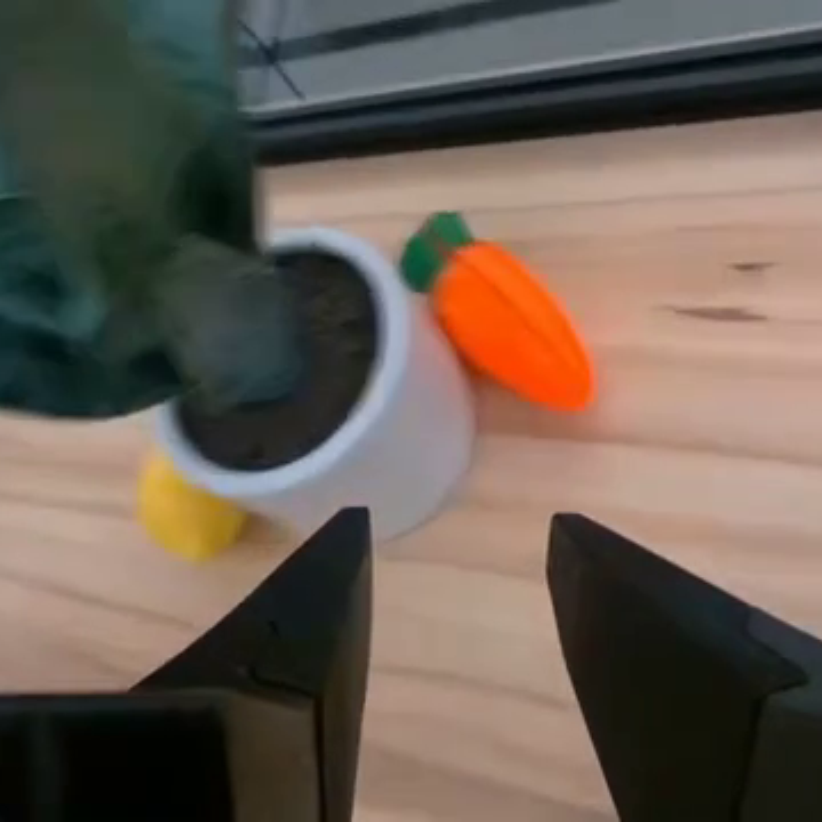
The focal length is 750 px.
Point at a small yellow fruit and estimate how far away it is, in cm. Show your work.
Position in the image: (192, 521)
Endpoints: (140, 484), (227, 546)
Apparent size = sqrt((227 - 140)**2 + (546 - 484)**2) = 107 px
Real size ~ 4.3 cm
Depth = focal length * real size / apparent size = 750 * 4.3 / 107 = 30.1 cm
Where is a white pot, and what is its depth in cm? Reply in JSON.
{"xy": [391, 460], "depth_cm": 23.3}
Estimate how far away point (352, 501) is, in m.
0.238
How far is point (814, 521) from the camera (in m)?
0.227
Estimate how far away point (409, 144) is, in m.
0.346
